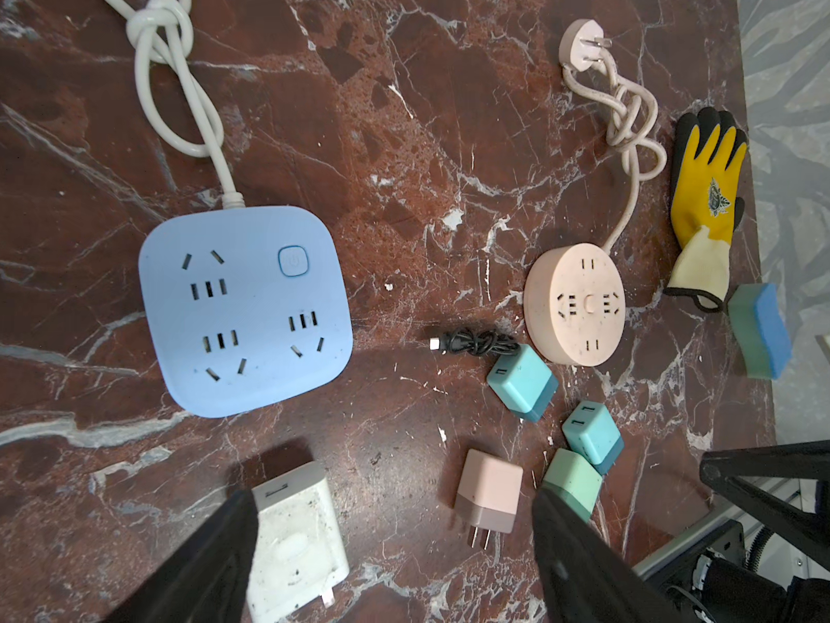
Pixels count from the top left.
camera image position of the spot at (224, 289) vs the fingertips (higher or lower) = higher
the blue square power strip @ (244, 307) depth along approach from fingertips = 10.0 cm
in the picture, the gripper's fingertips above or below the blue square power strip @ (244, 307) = below
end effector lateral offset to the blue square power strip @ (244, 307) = left: 7.7 cm
